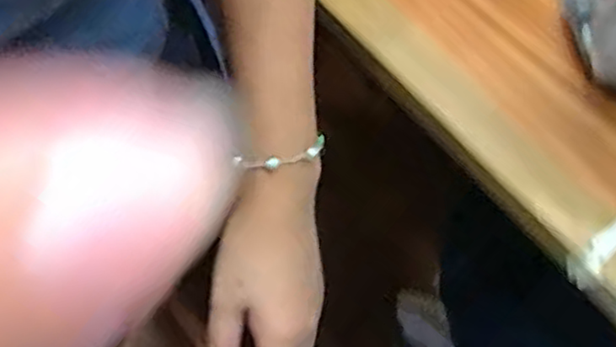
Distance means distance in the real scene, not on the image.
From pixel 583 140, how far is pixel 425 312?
2.193 ft

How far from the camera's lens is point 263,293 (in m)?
0.382

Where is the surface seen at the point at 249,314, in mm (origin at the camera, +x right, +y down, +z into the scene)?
(-33, 80, 385)

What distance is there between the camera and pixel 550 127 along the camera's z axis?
15.88 inches

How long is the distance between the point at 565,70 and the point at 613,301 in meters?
0.153

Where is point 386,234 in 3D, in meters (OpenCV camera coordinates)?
(0.143, 0.111, 1.208)

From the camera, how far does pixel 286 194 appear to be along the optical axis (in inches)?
15.25

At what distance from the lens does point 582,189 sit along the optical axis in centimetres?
38.1

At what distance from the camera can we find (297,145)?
1.252ft

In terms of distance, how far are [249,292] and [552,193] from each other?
184 millimetres

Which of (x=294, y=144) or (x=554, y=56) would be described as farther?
(x=554, y=56)

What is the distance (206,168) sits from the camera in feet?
1.621

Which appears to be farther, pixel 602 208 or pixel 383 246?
pixel 383 246

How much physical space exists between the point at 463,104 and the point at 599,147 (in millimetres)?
88

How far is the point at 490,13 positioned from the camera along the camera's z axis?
17.76 inches

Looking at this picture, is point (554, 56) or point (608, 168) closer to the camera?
point (608, 168)

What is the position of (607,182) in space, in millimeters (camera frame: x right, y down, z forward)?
(178, 6, 382)

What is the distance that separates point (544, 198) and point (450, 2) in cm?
16.2

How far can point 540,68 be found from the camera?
426 millimetres

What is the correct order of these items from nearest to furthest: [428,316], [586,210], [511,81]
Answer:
[586,210] → [511,81] → [428,316]

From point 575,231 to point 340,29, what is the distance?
208mm

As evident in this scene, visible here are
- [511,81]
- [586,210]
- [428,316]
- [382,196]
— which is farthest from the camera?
[382,196]

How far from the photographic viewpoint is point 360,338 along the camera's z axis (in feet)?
4.052
